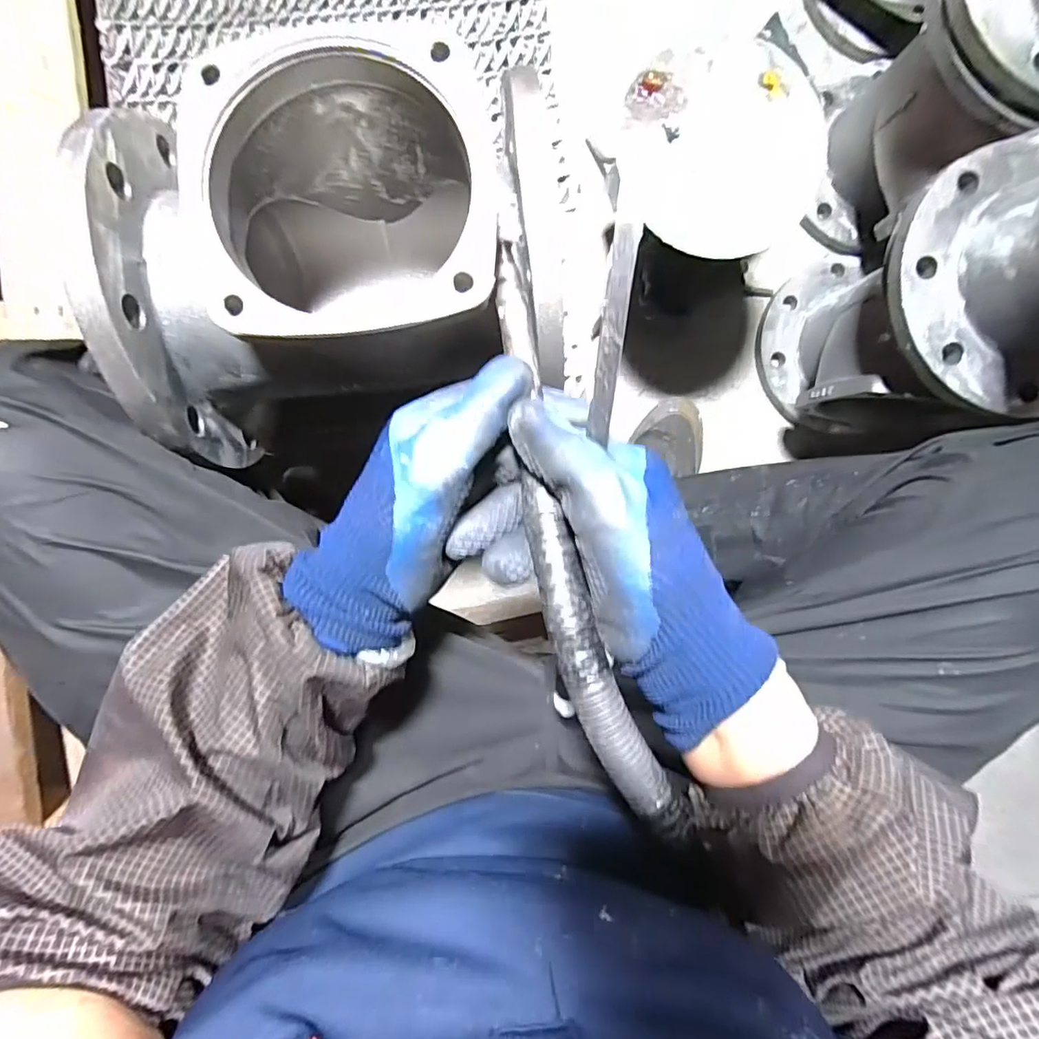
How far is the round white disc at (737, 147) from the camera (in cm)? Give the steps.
Opposite edges: (724, 41), (724, 260)
Actual size ≈ 17.5 cm
Size in pixels = 260 - 41 = 219 px
Focal length ≈ 550 px
Distance = focal length × actual size / size in pixels = 550 × 17.5 / 219 = 43.9 cm
